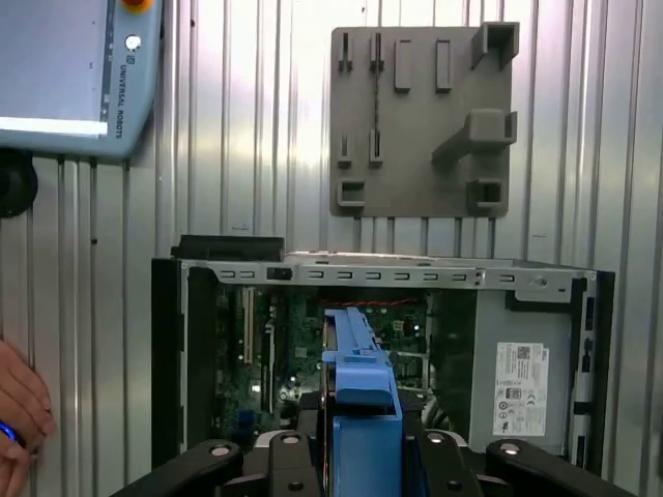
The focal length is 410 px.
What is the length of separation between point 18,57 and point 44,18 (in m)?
0.052

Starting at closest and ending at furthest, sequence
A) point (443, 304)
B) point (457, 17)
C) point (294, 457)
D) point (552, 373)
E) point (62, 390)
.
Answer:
point (294, 457) → point (552, 373) → point (443, 304) → point (457, 17) → point (62, 390)

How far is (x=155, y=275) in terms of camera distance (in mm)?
320

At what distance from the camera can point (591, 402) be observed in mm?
323

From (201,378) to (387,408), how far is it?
289 millimetres

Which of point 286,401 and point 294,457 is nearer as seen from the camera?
point 294,457

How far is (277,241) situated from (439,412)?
0.292 meters

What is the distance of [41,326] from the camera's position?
1.660 ft

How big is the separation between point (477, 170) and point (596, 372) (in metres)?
0.248

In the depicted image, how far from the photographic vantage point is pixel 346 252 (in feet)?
1.604

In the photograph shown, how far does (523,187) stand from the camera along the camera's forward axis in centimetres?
48.1

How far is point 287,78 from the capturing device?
0.481 m

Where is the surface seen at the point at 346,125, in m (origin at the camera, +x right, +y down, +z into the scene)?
(0.019, -0.149, 0.475)

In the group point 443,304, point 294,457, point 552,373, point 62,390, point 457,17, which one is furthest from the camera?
point 62,390

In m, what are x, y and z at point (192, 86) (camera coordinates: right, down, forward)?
(-0.164, -0.201, 0.487)

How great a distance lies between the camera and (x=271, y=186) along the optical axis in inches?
19.25

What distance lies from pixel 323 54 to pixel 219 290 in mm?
303

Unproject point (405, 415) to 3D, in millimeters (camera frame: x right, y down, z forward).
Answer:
(25, 53, 135)

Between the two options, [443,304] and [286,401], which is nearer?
[443,304]

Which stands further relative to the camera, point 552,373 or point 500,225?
point 500,225

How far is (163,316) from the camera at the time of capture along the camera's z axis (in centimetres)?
32.2

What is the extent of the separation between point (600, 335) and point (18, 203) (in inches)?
24.73

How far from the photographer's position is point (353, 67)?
471mm
